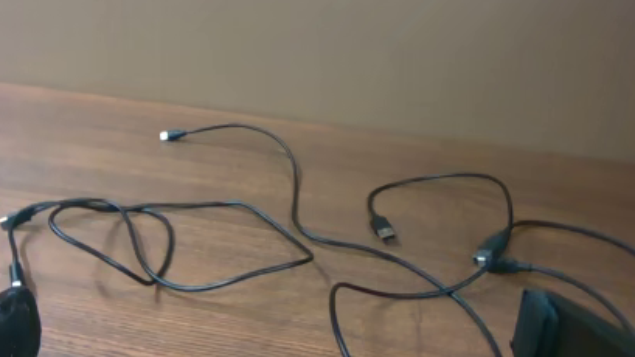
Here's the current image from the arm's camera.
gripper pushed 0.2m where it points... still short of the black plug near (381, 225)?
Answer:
Yes.
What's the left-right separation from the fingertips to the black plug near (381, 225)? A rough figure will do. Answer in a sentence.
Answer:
Laterally, the black plug near (381, 225) lies away from the gripper tips by 0.08m right.
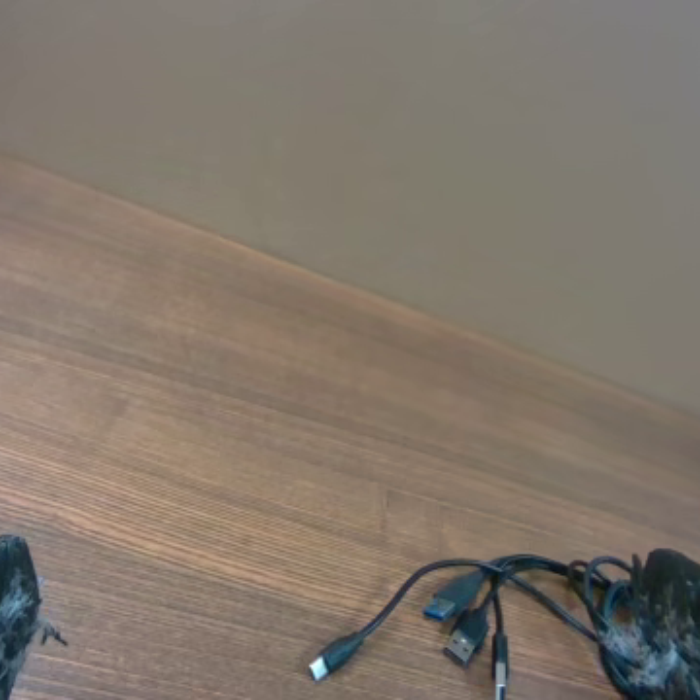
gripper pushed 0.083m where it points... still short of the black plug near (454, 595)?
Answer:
Yes.
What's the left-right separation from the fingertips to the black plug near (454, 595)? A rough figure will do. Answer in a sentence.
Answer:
Laterally, the black plug near (454, 595) lies away from the gripper tips by 0.06m right.
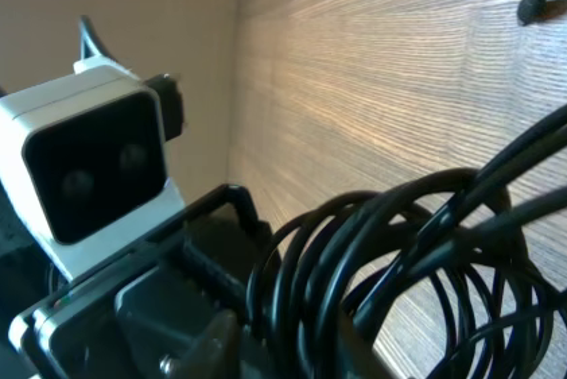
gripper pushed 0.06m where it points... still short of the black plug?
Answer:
Yes.
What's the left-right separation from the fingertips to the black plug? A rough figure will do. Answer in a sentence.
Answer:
Laterally, the black plug lies away from the gripper tips by 0.11m right.
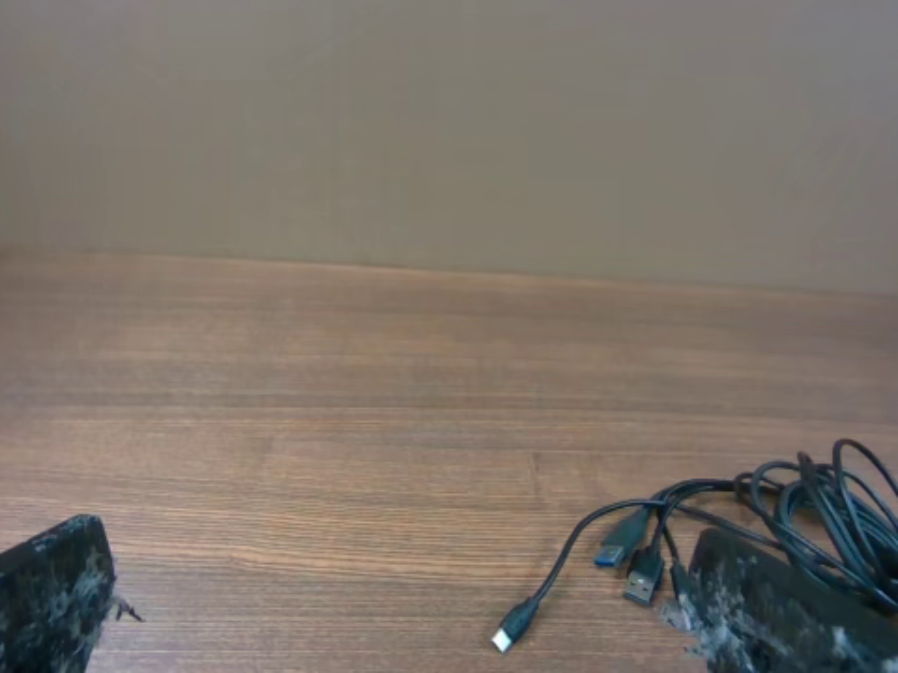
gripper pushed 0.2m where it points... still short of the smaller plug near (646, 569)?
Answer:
No.
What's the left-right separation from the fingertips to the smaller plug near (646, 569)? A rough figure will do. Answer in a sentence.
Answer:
Laterally, the smaller plug near (646, 569) lies away from the gripper tips by 0.12m right.
